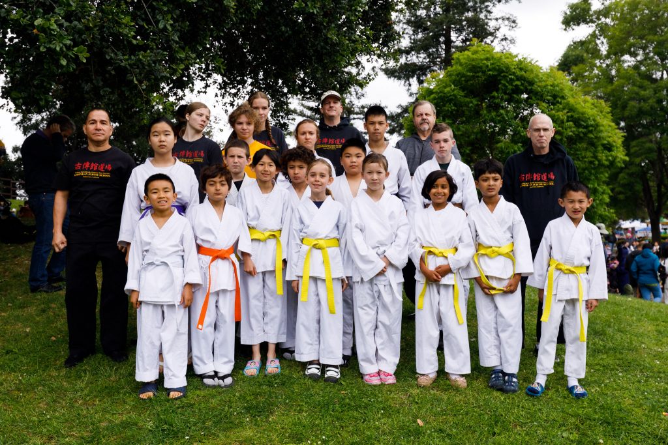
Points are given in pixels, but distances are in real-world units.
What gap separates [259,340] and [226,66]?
7.60 m

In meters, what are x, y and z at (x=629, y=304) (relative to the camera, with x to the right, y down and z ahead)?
(5.09, 1.41, 8.23)

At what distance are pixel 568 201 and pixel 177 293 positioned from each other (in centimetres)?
350

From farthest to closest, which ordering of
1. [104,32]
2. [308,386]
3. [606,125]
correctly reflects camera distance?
1. [606,125]
2. [104,32]
3. [308,386]

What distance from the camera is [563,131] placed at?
16.5 metres

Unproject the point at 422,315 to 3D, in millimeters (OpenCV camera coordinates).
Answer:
(811, 850, 4391)

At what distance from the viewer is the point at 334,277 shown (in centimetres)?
450

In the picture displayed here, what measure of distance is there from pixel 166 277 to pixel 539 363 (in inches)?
130

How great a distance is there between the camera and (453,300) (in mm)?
4355

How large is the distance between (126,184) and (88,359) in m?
1.78

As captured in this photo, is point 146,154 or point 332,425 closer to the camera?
point 332,425

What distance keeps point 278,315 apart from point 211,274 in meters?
0.88

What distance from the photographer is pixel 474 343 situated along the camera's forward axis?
565 cm

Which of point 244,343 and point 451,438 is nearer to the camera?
point 451,438

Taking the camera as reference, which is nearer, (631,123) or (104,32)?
(104,32)

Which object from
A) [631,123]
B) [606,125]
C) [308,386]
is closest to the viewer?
[308,386]

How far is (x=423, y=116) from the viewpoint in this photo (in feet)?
18.3

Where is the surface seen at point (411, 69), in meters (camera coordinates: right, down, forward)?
(3.71, -7.30, 22.77)

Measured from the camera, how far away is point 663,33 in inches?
862

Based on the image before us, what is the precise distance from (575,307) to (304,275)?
7.93 ft

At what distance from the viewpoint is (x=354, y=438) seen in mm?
3369

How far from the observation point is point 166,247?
13.1 feet

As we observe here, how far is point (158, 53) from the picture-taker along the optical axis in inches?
258
